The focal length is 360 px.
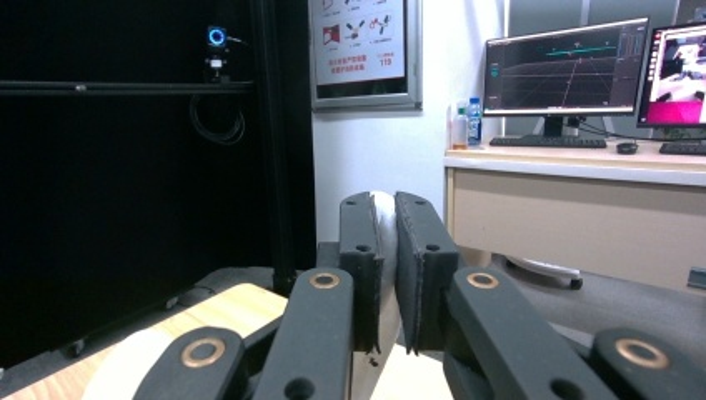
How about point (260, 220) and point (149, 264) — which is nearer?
point (149, 264)

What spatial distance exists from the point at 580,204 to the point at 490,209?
312 mm

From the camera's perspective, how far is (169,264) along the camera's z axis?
154.7 cm

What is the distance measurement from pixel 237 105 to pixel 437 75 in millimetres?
895

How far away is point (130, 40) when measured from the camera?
1293 millimetres

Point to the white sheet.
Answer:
(385, 250)

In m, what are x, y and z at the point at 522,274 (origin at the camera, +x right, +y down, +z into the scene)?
(0.923, 0.406, 1.963)

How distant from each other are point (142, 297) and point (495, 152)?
1.553 metres

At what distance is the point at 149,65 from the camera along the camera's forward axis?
1349 mm

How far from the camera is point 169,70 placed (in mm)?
1407

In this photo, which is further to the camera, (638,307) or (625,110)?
(638,307)

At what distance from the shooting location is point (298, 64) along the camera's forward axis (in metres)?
1.521

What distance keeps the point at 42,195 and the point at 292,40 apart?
106.5cm

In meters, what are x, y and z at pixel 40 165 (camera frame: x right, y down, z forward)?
(-1.018, -0.110, 1.173)

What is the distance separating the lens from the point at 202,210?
1.624 meters

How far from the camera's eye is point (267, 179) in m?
1.654

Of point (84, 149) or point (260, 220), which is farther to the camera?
point (260, 220)

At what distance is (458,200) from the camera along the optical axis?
5.015 ft
